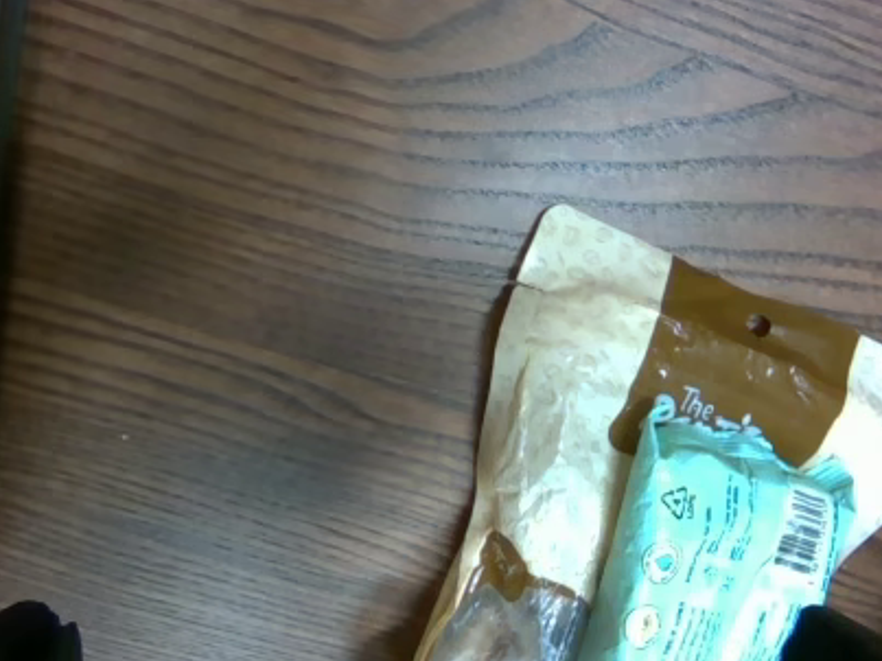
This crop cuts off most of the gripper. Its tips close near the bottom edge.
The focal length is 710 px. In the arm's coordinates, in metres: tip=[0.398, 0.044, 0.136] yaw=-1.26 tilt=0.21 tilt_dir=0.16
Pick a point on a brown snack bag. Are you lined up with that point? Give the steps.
Brown snack bag: at (633, 335)
Going straight down, the gripper lands at: (390, 387)
Gap right in the picture ~ 0.073 m
Gap up in the picture ~ 0.021 m
Picture right, in the arm's axes = (cos(yaw), sin(yaw)) = (cos(-1.26), sin(-1.26)) = (0.306, -0.952)
Picture up, in the arm's axes = (-sin(yaw), cos(yaw)) = (0.952, 0.306)
Move = gap right * picture right + gap up * picture up = 0.073 * (0.306, -0.952) + 0.021 * (0.952, 0.306) = (0.042, -0.063) m
Goal = tip + move = (0.398, 0.044) + (0.042, -0.063) = (0.440, -0.019) m
Length of the move = sqrt(0.042**2 + (-0.063)**2) = 0.076 m
Lined up (within 0.02 m)? 0.076 >= 0.02, so no
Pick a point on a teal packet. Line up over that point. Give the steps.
Teal packet: at (736, 522)
Going straight down, the gripper lands at: (390, 387)
Gap right in the picture ~ 0.100 m
Gap up in the picture ~ -0.030 m
Picture right, in the arm's axes = (cos(yaw), sin(yaw)) = (cos(-1.26), sin(-1.26)) = (0.306, -0.952)
Picture up, in the arm's axes = (-sin(yaw), cos(yaw)) = (0.952, 0.306)
Move = gap right * picture right + gap up * picture up = 0.100 * (0.306, -0.952) + (-0.030) * (0.952, 0.306) = (0.002, -0.104) m
Goal = tip + move = (0.398, 0.044) + (0.002, -0.104) = (0.400, -0.060) m
Length of the move = sqrt(0.002**2 + (-0.104)**2) = 0.104 m
Lined up before moving (within 0.02 m)? 0.104 >= 0.02, so no
